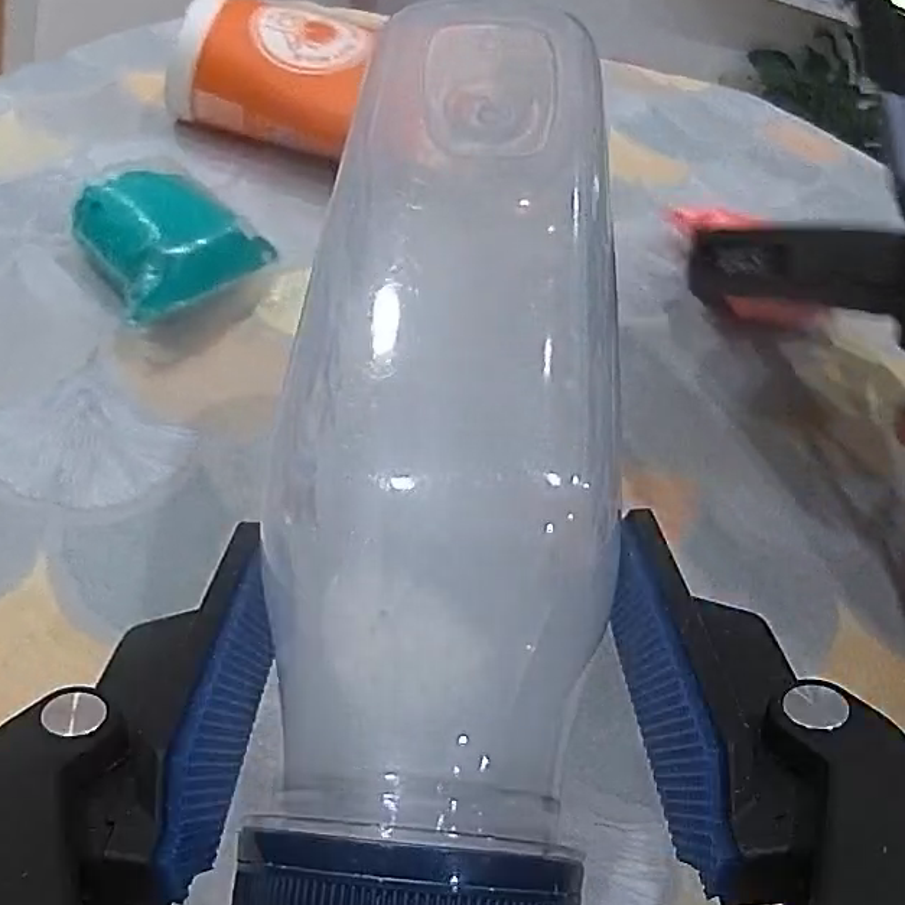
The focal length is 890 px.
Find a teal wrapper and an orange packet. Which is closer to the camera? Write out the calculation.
Teal wrapper: at (163, 243), depth ~ 23.1 cm
Orange packet: at (251, 67), depth ~ 29.9 cm
Depths: 23.1 < 29.9
Answer: teal wrapper
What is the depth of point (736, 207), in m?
0.389
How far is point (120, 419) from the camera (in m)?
0.210
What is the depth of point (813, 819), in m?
0.061
